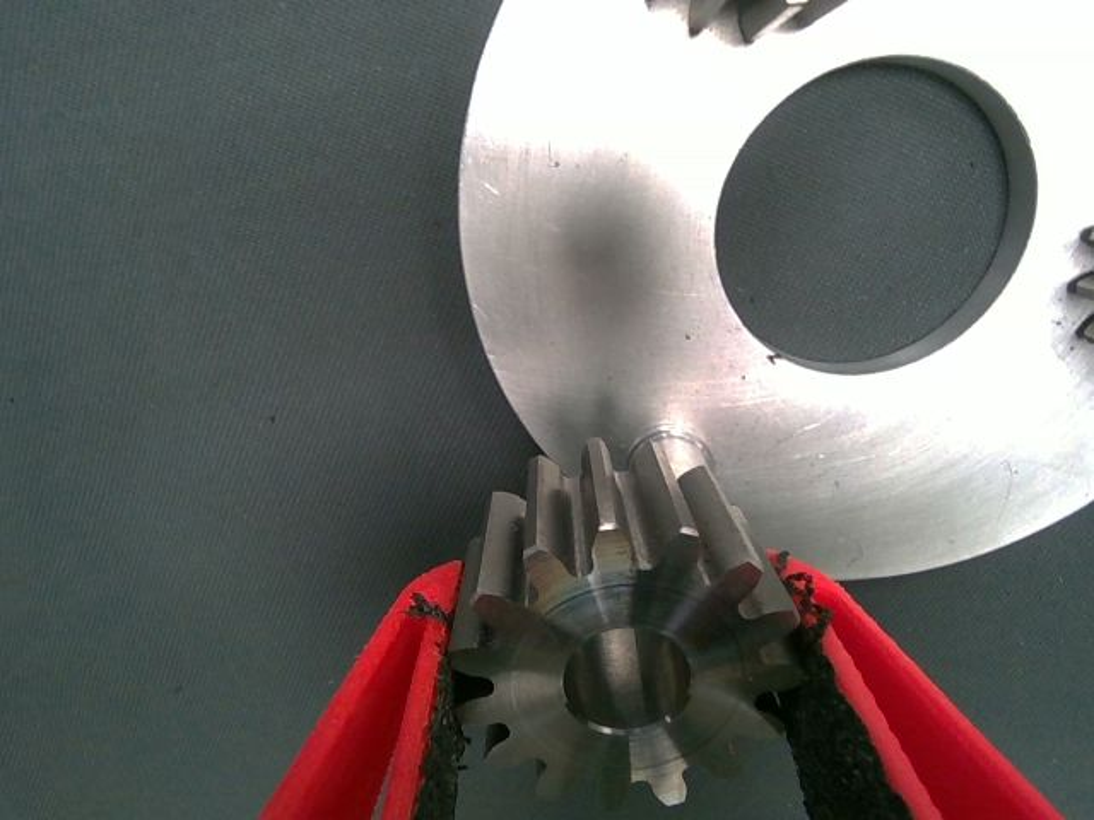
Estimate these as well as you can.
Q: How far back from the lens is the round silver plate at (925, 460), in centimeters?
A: 12.0 cm.
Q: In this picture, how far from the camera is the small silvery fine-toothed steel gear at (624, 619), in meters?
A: 0.076 m.
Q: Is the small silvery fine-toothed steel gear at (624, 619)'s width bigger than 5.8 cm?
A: No.
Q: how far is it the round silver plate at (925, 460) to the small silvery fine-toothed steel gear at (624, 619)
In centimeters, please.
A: 7.6 cm.
